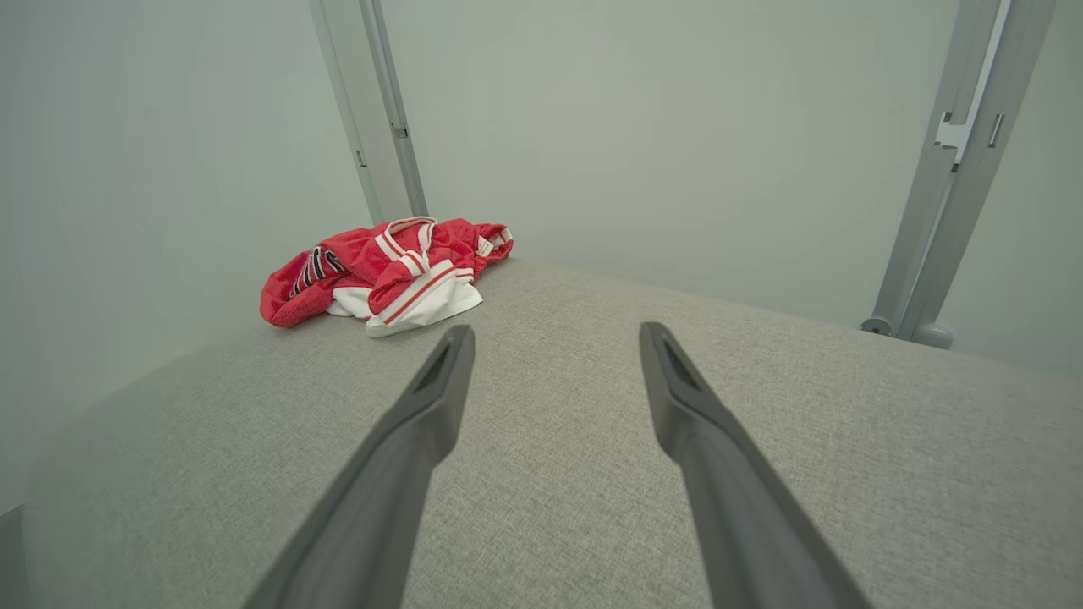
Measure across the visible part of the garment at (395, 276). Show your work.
Real size ~ 28.6 cm
Endpoints: (260, 306), (509, 252)
Size in the image = sqrt((509 - 260)**2 + (306 - 252)**2) = 255 px
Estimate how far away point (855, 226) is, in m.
0.545
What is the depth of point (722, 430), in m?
0.075
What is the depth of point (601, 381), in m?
0.304
